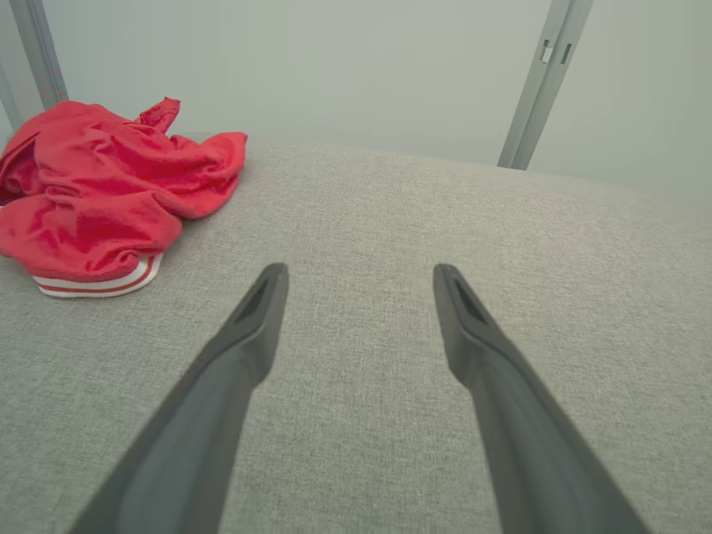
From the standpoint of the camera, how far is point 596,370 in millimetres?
211

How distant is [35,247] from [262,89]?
1.849 feet

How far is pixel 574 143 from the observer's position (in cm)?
71.2

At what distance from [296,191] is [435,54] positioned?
46.9cm

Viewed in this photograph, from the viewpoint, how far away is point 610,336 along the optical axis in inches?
9.12

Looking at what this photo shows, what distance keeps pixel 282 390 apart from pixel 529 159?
0.733 m

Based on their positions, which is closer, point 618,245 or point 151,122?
point 618,245

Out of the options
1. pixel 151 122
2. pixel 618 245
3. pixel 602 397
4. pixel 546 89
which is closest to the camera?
pixel 602 397

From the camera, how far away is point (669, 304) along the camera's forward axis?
0.848 feet

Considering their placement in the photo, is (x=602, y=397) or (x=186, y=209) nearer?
(x=602, y=397)

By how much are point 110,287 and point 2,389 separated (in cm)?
6.9

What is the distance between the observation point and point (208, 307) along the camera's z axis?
21.6 cm

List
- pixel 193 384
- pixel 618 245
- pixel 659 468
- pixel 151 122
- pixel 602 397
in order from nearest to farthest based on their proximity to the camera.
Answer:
pixel 193 384 → pixel 659 468 → pixel 602 397 → pixel 618 245 → pixel 151 122

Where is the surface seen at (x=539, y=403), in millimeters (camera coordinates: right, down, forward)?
(35, 26, 69)

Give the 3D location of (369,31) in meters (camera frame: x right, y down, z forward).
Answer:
(0.024, -0.405, 0.607)

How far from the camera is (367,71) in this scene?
0.645 meters

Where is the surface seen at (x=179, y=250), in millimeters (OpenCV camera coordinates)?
(-123, -12, 251)

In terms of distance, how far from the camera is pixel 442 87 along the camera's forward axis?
0.658 m

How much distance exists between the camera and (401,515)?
0.505 feet

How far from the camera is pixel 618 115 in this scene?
0.675 meters

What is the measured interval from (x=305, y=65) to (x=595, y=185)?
51.2 cm

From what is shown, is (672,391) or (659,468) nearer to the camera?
(659,468)

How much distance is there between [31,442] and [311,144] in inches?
14.23
